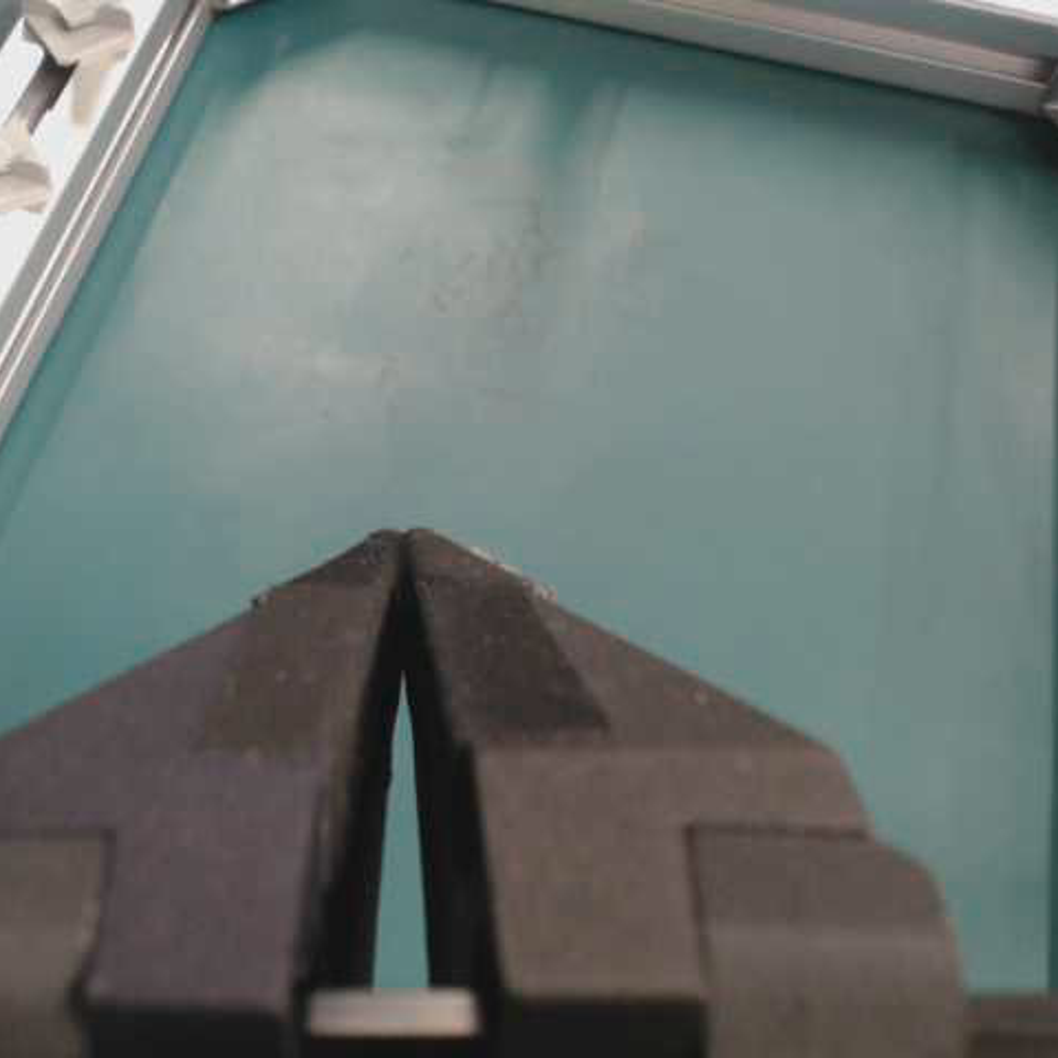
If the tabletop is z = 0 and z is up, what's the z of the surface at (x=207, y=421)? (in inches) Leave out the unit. 0.0
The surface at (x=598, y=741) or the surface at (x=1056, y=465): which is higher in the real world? surface at (x=598, y=741)
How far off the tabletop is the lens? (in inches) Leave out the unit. 9.4
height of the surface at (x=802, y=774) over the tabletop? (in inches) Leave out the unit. 6.9
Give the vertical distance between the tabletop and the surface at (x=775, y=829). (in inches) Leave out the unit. 6.9
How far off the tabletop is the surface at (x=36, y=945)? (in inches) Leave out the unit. 7.0
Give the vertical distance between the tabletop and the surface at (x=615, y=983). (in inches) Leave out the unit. 7.1
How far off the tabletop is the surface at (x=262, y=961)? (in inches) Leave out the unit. 7.1
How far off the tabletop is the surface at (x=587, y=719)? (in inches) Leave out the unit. 6.6
